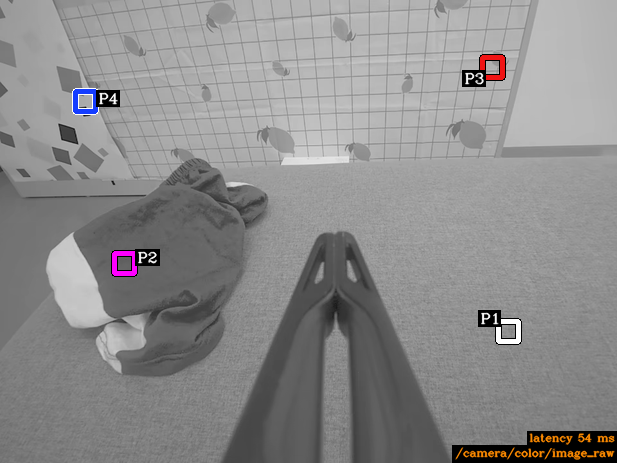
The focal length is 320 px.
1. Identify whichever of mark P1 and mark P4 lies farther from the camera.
Between mark P4 and mark P1, the one that lies farther from the camera is mark P4.
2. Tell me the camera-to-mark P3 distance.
Mark P3 appears at a camera distance of 0.784 meters.
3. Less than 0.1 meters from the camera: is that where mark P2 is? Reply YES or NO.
NO
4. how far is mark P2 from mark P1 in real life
Taking depth into account, mark P1 and mark P2 are 0.324 meters apart.
